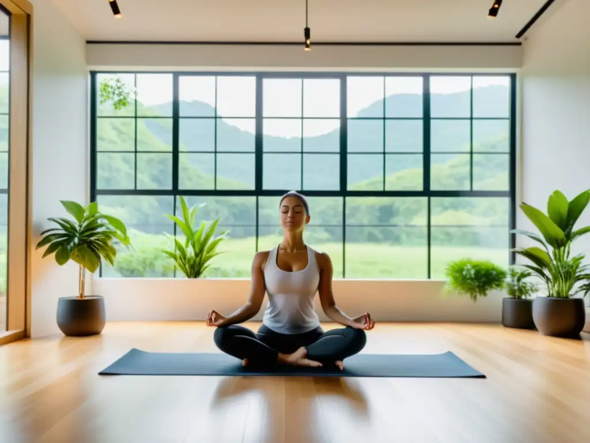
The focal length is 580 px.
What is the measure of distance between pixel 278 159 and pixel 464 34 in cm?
231

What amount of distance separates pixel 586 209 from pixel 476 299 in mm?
1432

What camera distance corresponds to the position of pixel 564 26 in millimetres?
5258

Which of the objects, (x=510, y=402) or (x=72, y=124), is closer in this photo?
(x=510, y=402)

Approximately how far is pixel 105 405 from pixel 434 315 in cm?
406

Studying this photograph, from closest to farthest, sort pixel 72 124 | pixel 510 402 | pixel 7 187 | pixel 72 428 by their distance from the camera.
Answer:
pixel 72 428 → pixel 510 402 → pixel 7 187 → pixel 72 124

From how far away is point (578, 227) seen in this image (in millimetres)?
5195

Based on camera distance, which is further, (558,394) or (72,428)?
(558,394)

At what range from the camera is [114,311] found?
19.5ft

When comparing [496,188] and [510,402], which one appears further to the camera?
[496,188]

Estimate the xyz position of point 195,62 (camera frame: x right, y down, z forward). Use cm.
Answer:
(-105, -168, 612)

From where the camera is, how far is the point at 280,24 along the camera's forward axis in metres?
5.68

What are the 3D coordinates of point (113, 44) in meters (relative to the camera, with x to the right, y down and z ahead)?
(-1.92, -1.87, 6.10)

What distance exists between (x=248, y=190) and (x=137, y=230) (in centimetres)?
178

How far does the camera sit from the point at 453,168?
6516mm

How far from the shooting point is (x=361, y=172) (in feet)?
21.9

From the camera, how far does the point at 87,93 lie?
6203 mm

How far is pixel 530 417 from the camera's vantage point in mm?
2539

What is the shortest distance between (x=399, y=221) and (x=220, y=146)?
11.6 feet

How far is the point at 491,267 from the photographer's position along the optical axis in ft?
18.7

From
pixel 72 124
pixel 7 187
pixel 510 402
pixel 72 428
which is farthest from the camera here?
pixel 72 124

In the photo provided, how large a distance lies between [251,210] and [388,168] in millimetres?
2555

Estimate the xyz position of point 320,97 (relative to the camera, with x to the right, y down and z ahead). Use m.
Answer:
(0.29, -1.38, 6.44)
